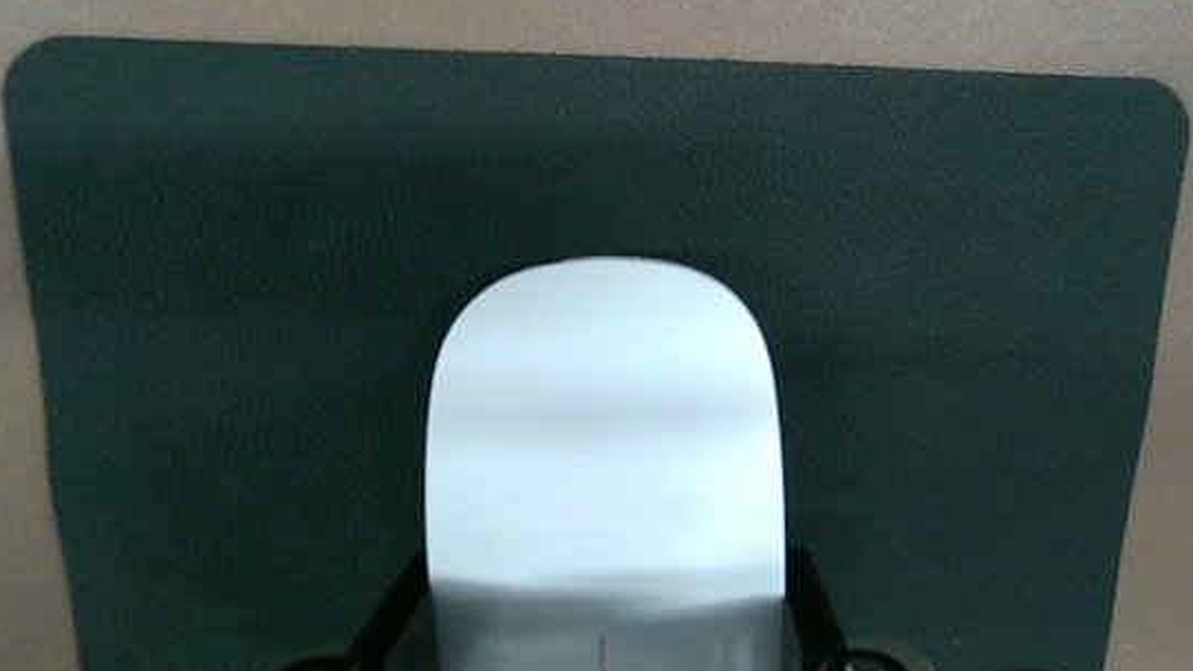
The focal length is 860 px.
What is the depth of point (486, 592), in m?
0.15
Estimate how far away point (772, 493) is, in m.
0.15
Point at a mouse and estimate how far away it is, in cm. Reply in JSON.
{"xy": [605, 477], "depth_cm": 14.6}
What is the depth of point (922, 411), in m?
0.17
